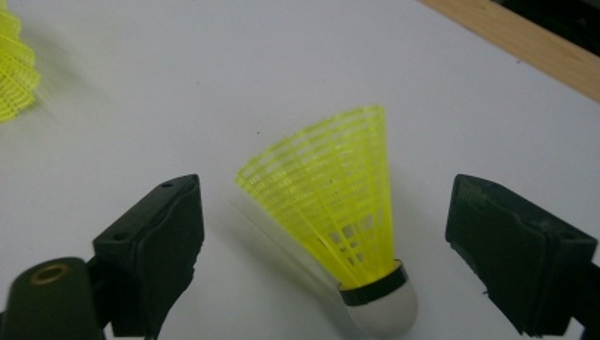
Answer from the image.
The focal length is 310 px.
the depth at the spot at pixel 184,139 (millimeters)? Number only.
162
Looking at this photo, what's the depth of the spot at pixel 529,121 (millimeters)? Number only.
198
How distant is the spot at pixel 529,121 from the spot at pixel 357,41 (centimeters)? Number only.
12.5
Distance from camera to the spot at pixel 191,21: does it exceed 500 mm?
nope
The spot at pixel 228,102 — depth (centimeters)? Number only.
17.7
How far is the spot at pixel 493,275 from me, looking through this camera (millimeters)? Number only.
79
